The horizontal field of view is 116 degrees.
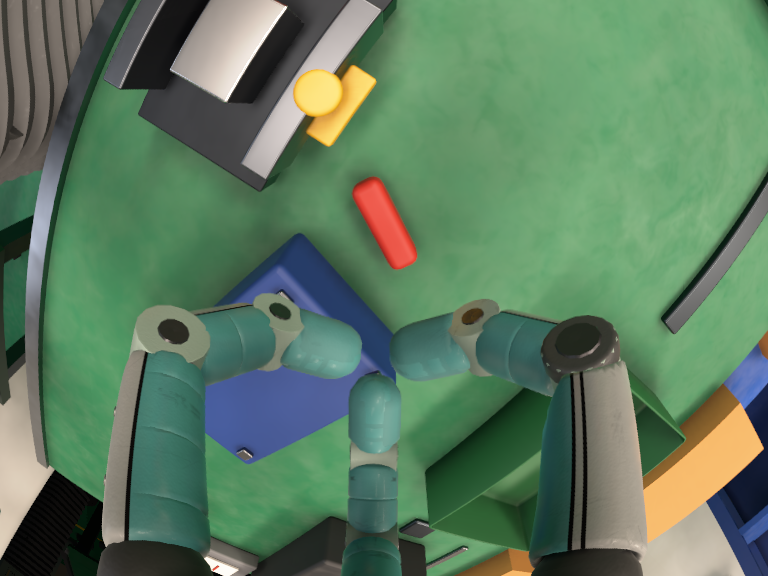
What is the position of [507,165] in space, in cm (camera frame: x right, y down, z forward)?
(10.4, -10.4, 29.9)

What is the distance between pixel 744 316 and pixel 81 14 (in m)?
1.076

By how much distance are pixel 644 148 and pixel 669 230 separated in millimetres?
96

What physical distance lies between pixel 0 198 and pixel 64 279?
1.574 m

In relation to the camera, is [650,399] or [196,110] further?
[650,399]

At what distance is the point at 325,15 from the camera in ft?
0.705

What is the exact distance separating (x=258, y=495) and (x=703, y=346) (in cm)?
68.8

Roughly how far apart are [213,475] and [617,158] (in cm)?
65.8

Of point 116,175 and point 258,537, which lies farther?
point 258,537

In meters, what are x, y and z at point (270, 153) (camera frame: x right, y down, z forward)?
(-0.065, -0.077, 0.203)

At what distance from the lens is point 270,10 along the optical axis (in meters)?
0.173

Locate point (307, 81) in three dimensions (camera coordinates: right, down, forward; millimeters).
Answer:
(-42, -112, 183)

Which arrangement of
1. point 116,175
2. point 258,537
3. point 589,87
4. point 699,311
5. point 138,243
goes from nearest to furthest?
point 589,87 → point 116,175 → point 138,243 → point 699,311 → point 258,537

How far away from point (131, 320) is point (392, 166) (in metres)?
0.337

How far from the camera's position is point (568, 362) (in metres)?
0.071

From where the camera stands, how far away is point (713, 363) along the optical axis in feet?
1.313

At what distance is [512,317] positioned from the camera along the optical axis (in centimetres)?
9.4

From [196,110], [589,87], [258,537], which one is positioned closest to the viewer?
[196,110]

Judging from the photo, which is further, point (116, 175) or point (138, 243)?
point (138, 243)

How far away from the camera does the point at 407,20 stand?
9.77 inches

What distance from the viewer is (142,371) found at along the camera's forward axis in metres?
0.060

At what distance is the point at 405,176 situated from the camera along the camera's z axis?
1.004ft

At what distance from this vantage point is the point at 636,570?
0.035 meters
